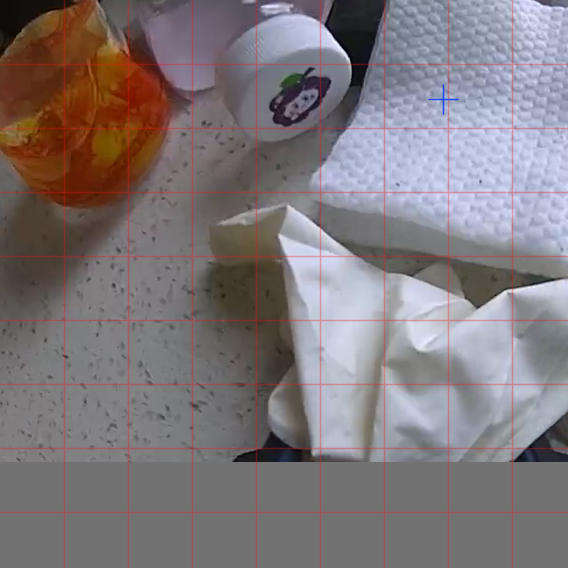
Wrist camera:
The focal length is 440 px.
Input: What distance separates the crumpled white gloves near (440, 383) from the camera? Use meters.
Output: Roughly 0.080 m
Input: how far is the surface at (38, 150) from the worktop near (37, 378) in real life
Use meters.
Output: Roughly 0.079 m
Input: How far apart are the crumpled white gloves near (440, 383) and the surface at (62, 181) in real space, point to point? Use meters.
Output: Roughly 0.128 m
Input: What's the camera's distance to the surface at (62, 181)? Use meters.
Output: Roughly 0.133 m
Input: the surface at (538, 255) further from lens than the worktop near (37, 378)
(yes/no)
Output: No
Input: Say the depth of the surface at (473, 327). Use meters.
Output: Roughly 0.082 m
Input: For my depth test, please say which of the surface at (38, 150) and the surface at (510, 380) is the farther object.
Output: The surface at (38, 150)
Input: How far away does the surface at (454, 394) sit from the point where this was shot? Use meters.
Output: Roughly 0.079 m
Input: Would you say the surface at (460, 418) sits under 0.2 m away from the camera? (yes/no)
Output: Yes
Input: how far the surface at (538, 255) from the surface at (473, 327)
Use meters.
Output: Roughly 0.025 m
